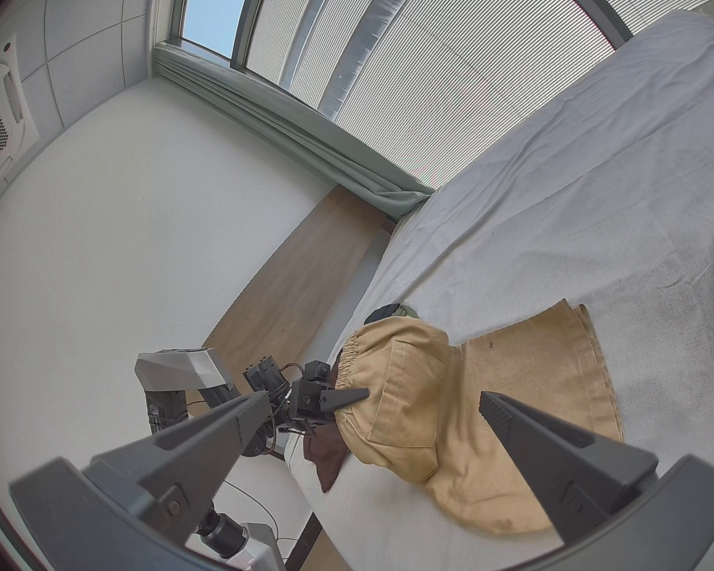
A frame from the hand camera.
[request] From the camera's point of view, is the surface at 336,86 more than 200 cm away?
[reply] no
[request] I'd like the distance from the camera to the surface at 497,333.
[reply] 31.6 cm
[request] How much distance lies between the surface at 249,121 and the surface at 569,282, point to point?
[reply] 174.8 cm
[request] Find the depth of the surface at 332,458.
[reply] 46.8 cm
[request] So how far is the surface at 336,86 from the surface at 497,333?
[reply] 141.5 cm
[request] Depth to the surface at 249,121, please.
[reply] 120.9 cm
[request] Pick the farther one: the surface at 236,118 or the surface at 569,282.
[reply] the surface at 236,118
